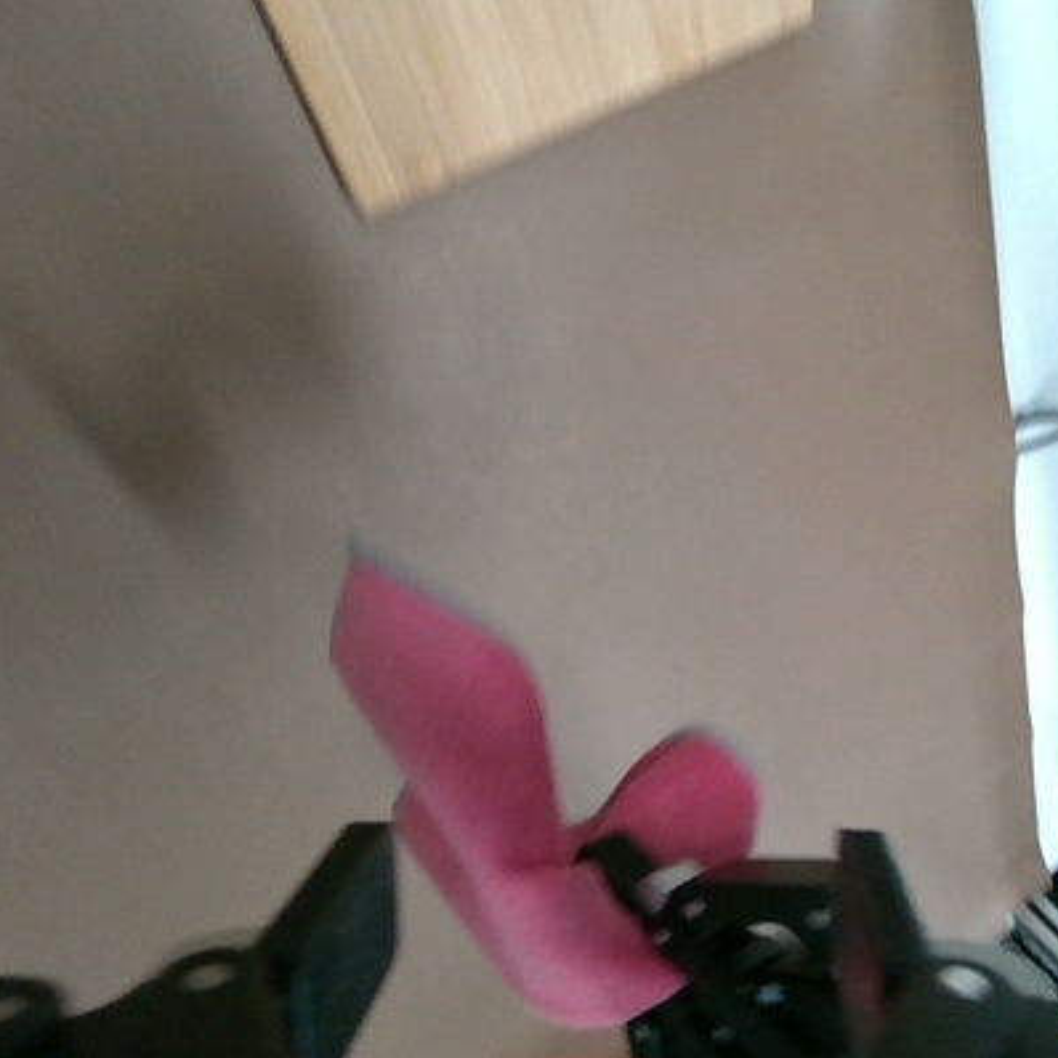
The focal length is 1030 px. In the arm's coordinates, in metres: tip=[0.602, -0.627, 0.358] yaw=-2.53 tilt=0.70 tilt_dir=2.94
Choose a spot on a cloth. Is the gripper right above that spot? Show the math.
Cloth: pixel (474, 790)
Going straight down, the gripper lands at: (422, 599)
Error right in the picture ≈ -0.003 m
Error up in the picture ≈ -0.029 m
Picture right, in the arm's axes = (cos(yaw), sin(yaw)) = (cos(-2.53), sin(-2.53)) = (-0.819, -0.574)
Picture up, in the arm's axes = (-sin(yaw), cos(yaw)) = (0.574, -0.819)
Move = error right × picture right + error up × picture up = -0.003 × (-0.819, -0.574) + (-0.029) × (0.574, -0.819) = (-0.014, 0.025) m
New position = tip + move = (0.602, -0.627) + (-0.014, 0.025) = (0.588, -0.602) m
Distance to move = √((-0.014)² + 0.025²) = 0.029 m
Lined up (within 0.02 m)? 0.029 ≥ 0.02, so no
